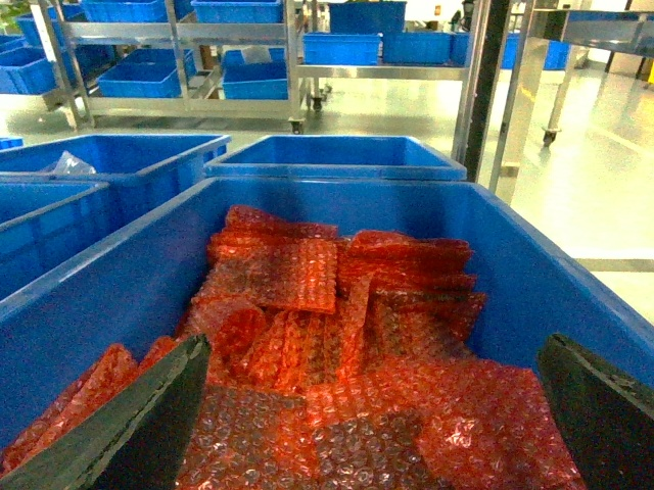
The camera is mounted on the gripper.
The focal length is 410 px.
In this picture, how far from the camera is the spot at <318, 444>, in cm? 23.1
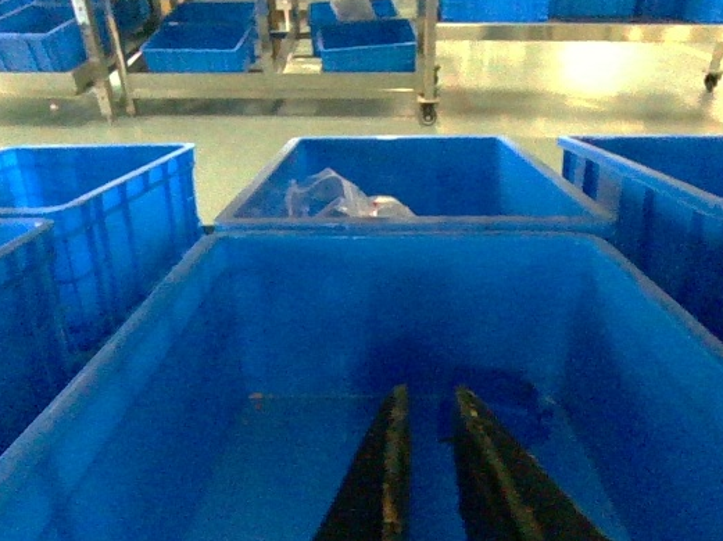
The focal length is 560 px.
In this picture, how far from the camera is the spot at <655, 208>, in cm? 58.4
